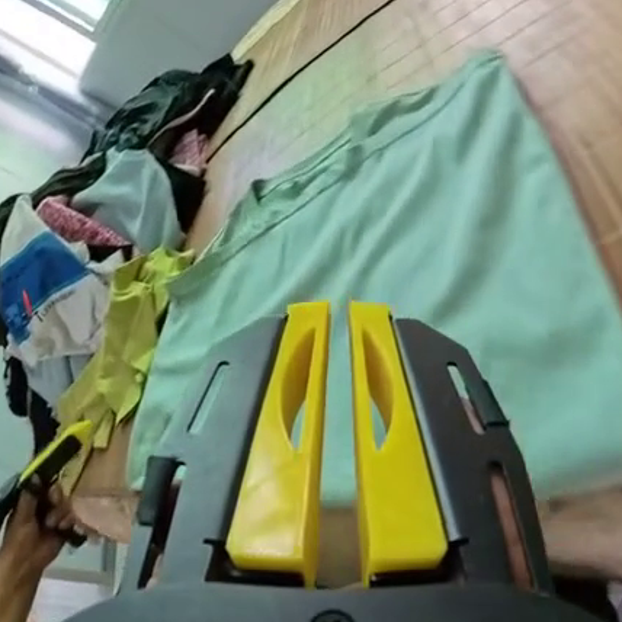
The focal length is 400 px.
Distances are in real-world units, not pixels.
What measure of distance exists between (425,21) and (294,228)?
36.8cm

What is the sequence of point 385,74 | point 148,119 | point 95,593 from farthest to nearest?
point 95,593 → point 148,119 → point 385,74

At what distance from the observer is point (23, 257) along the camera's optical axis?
799 mm

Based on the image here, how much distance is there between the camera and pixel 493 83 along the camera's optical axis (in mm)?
323

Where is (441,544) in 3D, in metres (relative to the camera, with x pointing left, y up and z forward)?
(-0.021, -0.038, 0.058)

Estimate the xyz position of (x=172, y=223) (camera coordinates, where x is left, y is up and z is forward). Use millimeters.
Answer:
(303, 192, 850)

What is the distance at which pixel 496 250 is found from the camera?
25.3cm

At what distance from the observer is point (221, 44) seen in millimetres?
2136

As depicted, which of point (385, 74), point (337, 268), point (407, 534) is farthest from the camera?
point (385, 74)

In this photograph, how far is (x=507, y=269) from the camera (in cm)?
23.9

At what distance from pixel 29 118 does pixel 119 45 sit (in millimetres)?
836

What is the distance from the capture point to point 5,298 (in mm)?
789

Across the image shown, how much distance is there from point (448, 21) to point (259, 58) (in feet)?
2.695

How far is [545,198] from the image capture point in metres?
0.235

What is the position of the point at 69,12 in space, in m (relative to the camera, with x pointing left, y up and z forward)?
(1.588, 1.921, 1.952)

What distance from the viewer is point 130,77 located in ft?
7.581

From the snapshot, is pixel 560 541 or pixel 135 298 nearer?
pixel 560 541

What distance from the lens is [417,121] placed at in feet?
1.319

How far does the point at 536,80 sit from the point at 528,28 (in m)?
0.101

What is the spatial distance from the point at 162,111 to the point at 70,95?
2.031m

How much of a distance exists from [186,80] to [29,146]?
200.3 centimetres

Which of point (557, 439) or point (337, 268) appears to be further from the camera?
point (337, 268)
